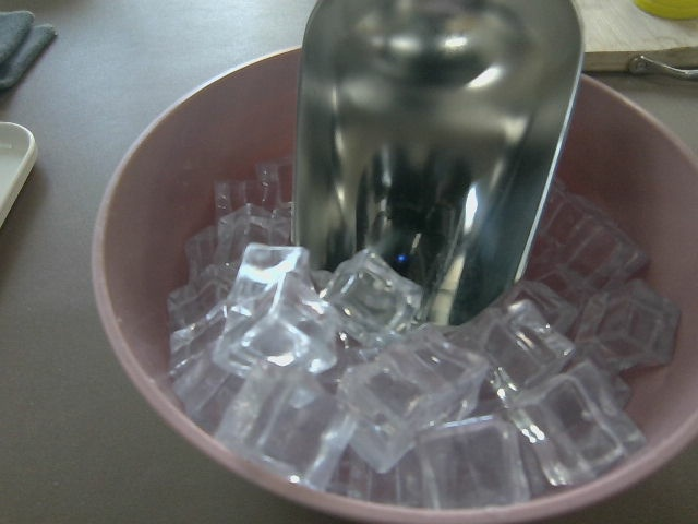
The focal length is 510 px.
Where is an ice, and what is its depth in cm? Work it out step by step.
Pixel: (281, 423)
Opposite edges: (238, 394), (343, 449)
Apparent size = sqrt((343 - 238)**2 + (449 - 394)**2) = 119 px
True size ~ 3.0 cm
Depth = focal length * true size / apparent size = 510 * 3.0 / 119 = 12.9 cm
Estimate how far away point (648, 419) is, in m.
0.141
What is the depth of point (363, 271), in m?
0.160
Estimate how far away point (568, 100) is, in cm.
17.5
